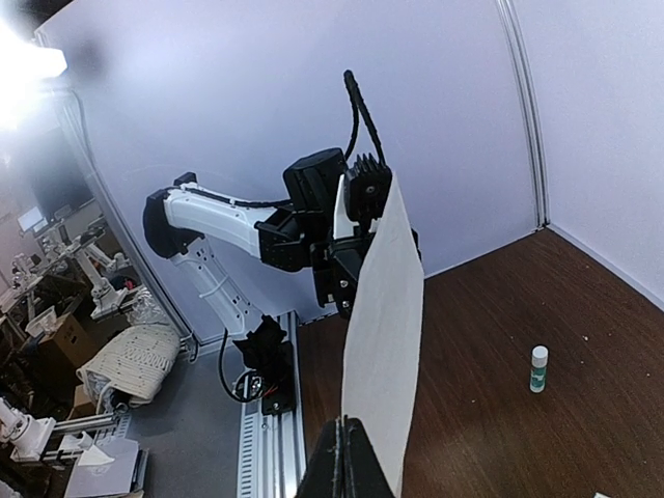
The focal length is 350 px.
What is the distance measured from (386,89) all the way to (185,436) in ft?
2.75

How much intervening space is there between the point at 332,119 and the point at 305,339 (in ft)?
1.59

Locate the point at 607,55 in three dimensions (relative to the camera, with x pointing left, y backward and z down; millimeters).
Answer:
(-481, -431, -340)

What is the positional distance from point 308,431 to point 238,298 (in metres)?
0.27

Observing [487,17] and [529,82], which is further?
[529,82]

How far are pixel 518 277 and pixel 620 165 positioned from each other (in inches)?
13.04

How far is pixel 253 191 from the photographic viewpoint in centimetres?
73.6

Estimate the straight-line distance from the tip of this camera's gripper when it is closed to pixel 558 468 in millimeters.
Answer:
463

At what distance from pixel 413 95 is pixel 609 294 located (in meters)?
0.58

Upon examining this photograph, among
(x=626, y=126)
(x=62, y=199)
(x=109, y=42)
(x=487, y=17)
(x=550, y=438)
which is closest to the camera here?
(x=550, y=438)

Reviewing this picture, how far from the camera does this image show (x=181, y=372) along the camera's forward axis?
80.3 cm

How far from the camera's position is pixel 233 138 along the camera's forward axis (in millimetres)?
681

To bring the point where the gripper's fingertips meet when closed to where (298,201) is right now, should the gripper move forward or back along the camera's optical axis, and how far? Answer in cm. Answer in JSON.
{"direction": "forward", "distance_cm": 29.8}

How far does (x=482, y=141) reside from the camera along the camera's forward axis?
768 millimetres

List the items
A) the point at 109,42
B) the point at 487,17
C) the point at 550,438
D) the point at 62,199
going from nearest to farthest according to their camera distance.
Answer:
the point at 550,438 < the point at 109,42 < the point at 487,17 < the point at 62,199

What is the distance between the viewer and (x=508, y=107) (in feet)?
2.42

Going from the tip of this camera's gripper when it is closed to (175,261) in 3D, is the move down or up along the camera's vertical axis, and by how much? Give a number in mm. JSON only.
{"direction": "up", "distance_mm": 29}

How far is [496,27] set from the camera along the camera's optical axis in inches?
25.55

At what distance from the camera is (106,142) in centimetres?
62.9

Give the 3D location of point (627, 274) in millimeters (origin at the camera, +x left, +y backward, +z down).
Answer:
(-615, -569, 59)

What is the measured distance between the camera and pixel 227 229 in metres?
0.46

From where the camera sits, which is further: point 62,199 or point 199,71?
point 62,199

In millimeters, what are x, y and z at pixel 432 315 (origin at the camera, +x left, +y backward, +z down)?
(-199, -711, 145)

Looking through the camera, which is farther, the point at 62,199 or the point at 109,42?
the point at 62,199

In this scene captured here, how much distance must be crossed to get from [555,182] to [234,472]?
0.95m

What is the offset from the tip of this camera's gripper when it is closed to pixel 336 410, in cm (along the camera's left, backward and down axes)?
(0.2, -49.0, 23.7)

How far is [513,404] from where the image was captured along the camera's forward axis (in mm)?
465
